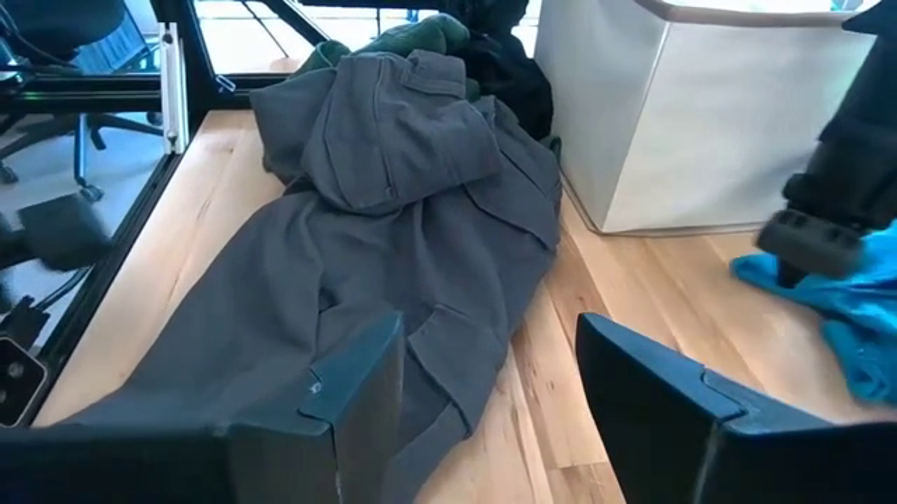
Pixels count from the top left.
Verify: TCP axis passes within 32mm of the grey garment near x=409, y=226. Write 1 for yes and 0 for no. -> 0
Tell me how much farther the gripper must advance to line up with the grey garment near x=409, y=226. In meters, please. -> Around 0.277m
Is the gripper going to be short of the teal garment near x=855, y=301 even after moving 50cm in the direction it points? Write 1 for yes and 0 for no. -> 0
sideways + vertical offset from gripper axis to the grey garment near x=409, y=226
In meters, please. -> Left: 0.049m / down: 0.059m
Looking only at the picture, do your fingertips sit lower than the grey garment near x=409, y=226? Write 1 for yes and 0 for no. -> 1
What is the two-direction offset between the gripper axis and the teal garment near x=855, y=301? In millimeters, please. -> Right: 308mm / down: 106mm
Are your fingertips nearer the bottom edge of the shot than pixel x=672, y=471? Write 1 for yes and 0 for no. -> 0
